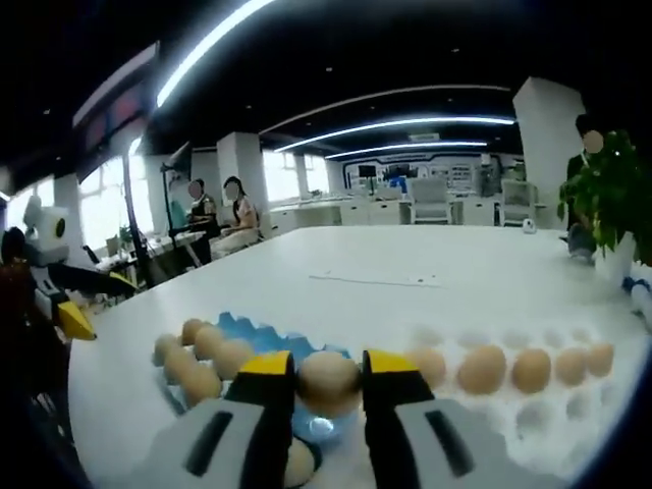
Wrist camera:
the surface at (279, 376) vs the surface at (380, 119) farther: surface at (380, 119)
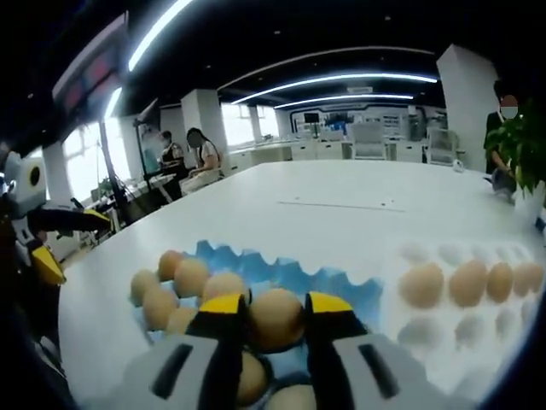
the surface at (235, 125) vs the surface at (148, 196) farther: surface at (235, 125)
